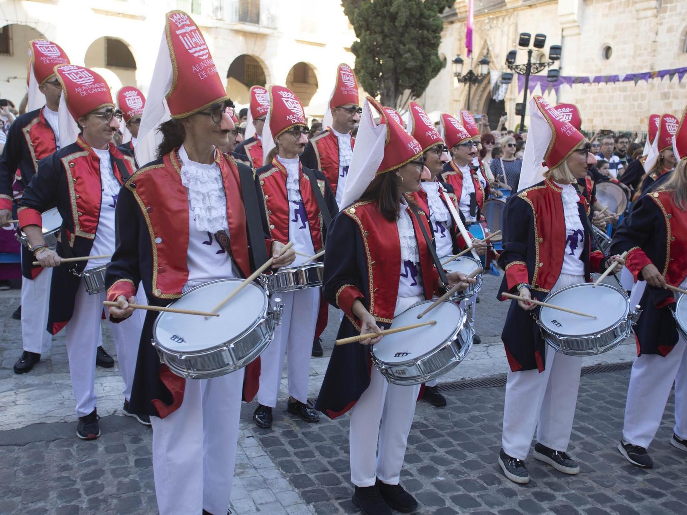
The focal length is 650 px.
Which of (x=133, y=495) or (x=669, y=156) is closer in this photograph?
(x=133, y=495)

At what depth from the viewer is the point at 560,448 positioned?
4.40m

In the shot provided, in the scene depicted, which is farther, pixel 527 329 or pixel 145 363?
pixel 527 329

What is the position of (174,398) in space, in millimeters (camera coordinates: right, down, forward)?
(-774, 647, 3015)

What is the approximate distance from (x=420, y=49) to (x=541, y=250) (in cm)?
2494

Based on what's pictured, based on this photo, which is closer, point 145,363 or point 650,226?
point 145,363

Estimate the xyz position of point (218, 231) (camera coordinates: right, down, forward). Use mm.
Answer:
(-612, -129, 3219)

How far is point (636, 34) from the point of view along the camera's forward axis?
24212 millimetres

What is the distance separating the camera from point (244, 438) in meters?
4.71

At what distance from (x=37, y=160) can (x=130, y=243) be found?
339cm

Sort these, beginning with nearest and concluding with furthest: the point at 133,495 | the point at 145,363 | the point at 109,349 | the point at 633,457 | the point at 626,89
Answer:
1. the point at 145,363
2. the point at 133,495
3. the point at 633,457
4. the point at 109,349
5. the point at 626,89

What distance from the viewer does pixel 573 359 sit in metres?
4.32

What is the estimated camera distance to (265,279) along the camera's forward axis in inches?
133

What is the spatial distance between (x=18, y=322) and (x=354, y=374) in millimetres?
5329

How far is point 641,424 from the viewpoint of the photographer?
4599 millimetres

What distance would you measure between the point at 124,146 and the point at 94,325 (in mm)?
3770

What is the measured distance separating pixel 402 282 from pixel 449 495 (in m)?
1.38

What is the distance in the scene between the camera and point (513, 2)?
2988 cm

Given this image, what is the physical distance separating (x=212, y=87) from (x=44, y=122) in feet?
11.9

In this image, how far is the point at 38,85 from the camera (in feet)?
20.4

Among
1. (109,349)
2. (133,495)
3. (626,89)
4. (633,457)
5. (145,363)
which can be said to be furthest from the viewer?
(626,89)

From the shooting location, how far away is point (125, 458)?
4265 millimetres

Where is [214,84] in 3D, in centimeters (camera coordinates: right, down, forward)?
(-60, -81, 307)
